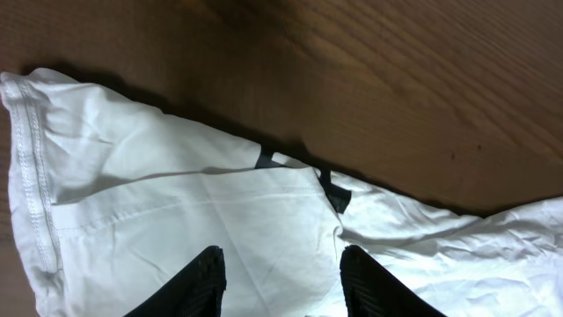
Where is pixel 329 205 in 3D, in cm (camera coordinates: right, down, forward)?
(3.8, 3.9, 24.0)

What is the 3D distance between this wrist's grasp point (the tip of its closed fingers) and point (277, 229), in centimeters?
13.7

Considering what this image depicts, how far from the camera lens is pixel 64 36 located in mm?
181

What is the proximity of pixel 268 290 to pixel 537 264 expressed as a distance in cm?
35.6

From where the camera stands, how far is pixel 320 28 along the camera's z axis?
0.236 meters

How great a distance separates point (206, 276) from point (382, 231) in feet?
0.765

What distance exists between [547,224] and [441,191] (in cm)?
18.6

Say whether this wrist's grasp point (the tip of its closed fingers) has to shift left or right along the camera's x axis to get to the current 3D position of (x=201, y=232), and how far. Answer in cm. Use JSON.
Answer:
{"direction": "left", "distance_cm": 6.0}

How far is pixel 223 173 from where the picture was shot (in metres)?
0.213

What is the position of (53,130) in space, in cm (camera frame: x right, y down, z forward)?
(-14.4, -1.8, 17.6)

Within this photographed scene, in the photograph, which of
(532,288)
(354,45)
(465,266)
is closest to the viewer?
(354,45)

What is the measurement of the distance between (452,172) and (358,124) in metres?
0.125

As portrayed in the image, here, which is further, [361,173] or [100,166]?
[361,173]

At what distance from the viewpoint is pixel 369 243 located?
270 millimetres

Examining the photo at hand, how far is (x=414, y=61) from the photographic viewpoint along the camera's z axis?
10.59 inches

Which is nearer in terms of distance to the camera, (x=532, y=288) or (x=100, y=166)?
(x=100, y=166)

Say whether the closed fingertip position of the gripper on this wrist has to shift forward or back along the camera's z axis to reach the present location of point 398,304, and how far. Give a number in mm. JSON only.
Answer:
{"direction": "back", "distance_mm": 38}

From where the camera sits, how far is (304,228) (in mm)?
237

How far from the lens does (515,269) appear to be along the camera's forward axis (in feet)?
1.131

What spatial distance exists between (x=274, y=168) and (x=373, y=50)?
13.9 centimetres

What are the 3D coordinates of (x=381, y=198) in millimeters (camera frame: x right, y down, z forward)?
(92, 37, 269)

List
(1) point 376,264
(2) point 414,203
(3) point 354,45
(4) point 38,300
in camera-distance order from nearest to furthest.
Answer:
(1) point 376,264
(4) point 38,300
(3) point 354,45
(2) point 414,203

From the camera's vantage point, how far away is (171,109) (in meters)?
0.205

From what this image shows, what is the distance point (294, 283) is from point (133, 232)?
13.3cm

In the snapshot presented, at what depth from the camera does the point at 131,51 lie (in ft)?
0.635

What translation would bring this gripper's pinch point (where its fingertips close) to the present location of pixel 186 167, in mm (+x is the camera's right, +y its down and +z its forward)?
(-68, -28, 107)
